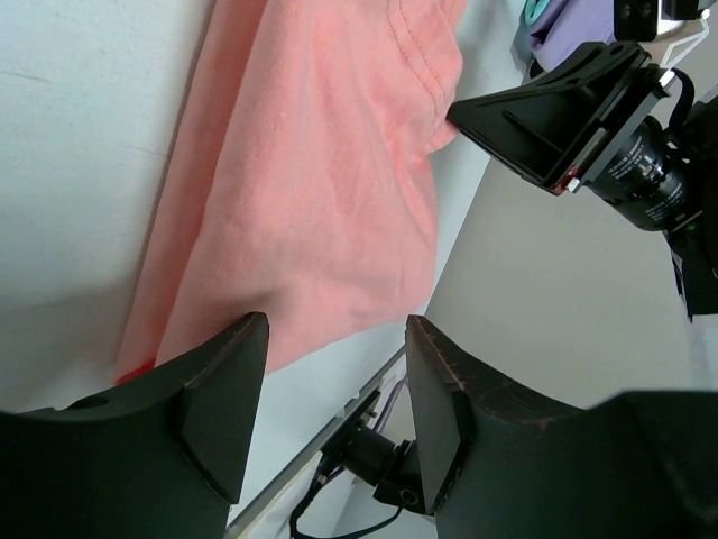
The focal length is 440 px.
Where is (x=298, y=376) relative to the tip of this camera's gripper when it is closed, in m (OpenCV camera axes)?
(-0.034, 0.061, 0.184)

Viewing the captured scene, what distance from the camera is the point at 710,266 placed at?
324 millimetres

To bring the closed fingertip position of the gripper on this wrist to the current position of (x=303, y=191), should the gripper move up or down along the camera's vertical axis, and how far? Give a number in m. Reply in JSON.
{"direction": "up", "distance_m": 0.045}

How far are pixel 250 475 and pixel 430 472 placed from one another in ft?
0.918

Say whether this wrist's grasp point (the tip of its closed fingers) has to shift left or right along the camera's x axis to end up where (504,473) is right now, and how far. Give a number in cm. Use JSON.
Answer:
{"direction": "right", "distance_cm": 2.5}

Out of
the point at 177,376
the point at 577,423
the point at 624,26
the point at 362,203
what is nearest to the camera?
the point at 577,423

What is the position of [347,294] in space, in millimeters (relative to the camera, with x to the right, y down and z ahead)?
(-2, 10, 221)

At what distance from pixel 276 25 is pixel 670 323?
28.54 inches

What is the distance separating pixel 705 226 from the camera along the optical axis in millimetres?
320

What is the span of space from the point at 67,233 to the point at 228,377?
0.060 meters

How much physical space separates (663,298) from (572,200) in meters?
0.191

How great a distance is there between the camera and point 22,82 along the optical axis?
0.092m

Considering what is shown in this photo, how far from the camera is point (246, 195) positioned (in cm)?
13.0

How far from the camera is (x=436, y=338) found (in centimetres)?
11.3

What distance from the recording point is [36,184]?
0.104m

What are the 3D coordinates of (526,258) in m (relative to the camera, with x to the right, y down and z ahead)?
(0.282, -0.024, 0.703)

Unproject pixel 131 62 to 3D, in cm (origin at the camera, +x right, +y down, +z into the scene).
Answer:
(-5.6, -5.4, 11.1)

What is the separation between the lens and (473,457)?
6.4cm

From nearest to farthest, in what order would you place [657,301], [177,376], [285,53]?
[177,376] < [285,53] < [657,301]

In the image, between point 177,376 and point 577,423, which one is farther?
point 177,376

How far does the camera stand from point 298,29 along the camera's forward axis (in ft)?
0.398

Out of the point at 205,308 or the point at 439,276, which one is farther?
the point at 439,276

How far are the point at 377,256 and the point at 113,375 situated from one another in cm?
12.8

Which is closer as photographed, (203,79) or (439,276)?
(203,79)

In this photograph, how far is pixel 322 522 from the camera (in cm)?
80.3

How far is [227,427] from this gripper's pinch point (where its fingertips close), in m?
0.056

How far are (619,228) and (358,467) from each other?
50.1 cm
